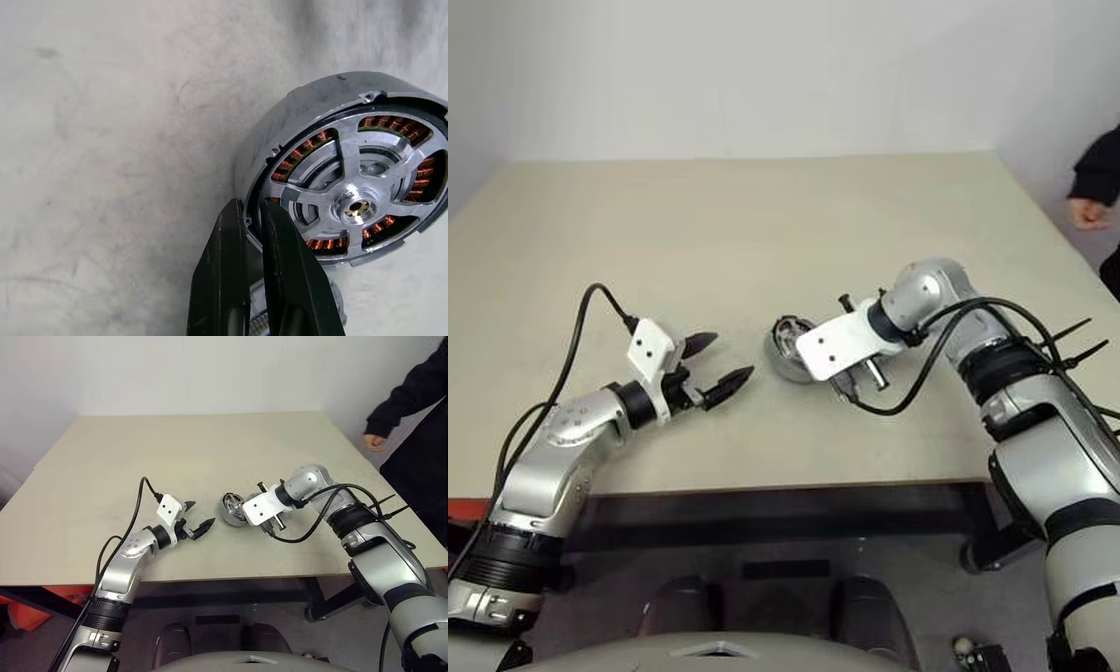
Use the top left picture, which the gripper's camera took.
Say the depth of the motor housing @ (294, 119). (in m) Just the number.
0.084

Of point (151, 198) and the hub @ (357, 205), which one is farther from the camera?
point (151, 198)

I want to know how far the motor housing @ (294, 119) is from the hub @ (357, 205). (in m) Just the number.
0.041

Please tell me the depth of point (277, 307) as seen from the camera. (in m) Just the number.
0.064

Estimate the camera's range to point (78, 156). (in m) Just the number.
0.118

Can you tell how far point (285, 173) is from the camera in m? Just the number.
0.092

